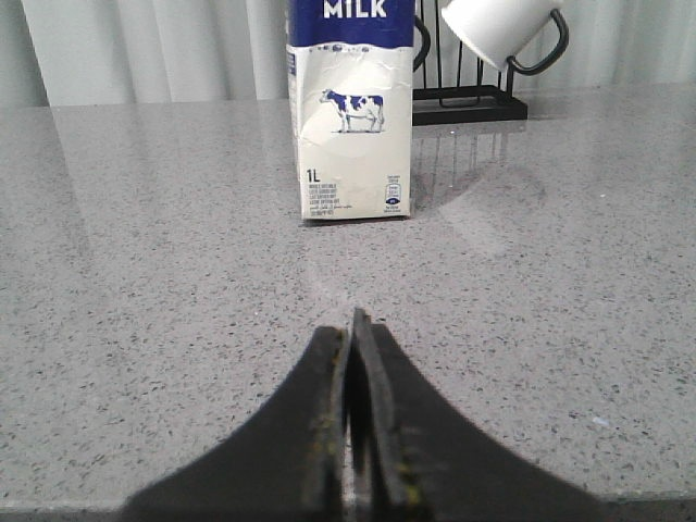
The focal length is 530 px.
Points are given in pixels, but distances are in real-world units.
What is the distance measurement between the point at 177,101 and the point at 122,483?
65.1 cm

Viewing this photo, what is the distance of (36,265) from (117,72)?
494 mm

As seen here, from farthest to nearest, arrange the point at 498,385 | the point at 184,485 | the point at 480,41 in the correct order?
the point at 480,41, the point at 498,385, the point at 184,485

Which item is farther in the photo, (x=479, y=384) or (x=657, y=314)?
(x=657, y=314)

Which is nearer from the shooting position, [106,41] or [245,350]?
[245,350]

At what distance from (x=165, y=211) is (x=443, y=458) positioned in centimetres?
36.1

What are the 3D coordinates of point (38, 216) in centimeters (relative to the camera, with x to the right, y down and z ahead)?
(-22.8, -1.5, 39.4)

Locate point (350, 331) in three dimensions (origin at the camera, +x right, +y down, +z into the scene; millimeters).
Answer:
(1, 45, 251)

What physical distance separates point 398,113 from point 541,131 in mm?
273

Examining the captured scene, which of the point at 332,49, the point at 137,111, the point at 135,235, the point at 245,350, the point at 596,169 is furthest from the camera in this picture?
the point at 137,111

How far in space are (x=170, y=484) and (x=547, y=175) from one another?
1.363ft

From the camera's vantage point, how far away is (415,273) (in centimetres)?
29.7

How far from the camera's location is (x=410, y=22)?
306 millimetres

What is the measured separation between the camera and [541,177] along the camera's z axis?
42.3 centimetres

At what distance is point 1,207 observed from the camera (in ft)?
1.36

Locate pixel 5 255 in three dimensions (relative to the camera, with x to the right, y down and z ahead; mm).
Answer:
(-217, 12, 341)

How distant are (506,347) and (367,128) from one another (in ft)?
0.52

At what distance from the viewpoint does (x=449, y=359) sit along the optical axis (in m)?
0.23

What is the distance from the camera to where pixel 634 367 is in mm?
221

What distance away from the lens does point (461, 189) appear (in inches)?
16.11

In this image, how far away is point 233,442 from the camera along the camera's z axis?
71 millimetres

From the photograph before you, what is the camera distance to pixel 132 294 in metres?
0.29

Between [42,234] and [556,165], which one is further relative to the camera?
[556,165]
